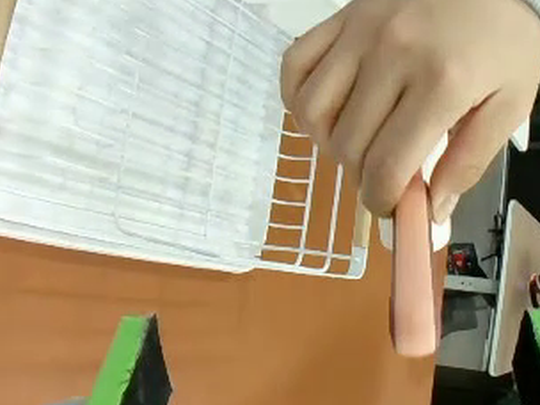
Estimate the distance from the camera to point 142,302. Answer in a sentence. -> I'd estimate 22 inches.
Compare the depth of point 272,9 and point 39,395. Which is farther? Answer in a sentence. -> I think point 272,9.
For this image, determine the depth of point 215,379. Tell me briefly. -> 25 inches, roughly.
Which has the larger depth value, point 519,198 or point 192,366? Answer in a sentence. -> That's point 519,198.
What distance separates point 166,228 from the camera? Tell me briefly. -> Close to 22 inches.
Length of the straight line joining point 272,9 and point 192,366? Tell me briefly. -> Looks like 14 inches.
